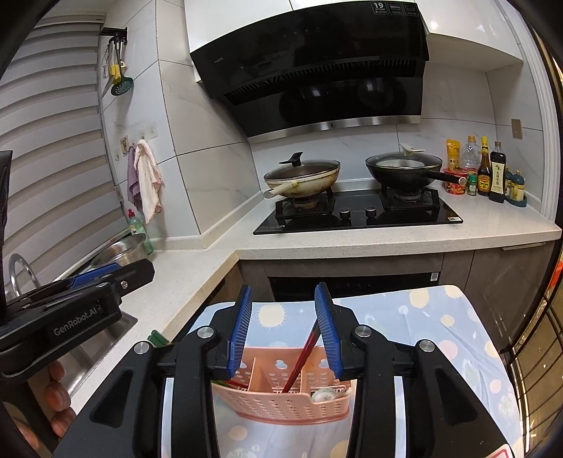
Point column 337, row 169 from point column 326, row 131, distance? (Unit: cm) Somewhere around 33.0 centimeters.
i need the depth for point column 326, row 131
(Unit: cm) Its depth is about 100.2 centimeters.
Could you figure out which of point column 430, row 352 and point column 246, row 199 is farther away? I'd go with point column 246, row 199.
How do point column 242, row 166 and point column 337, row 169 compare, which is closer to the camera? Closer: point column 337, row 169
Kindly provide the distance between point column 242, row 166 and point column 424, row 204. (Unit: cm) That's roughly 86.7 centimeters.
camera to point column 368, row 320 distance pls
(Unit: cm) Looks like 41.2 centimeters.
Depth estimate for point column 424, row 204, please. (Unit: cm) It's 70.0 centimeters away.
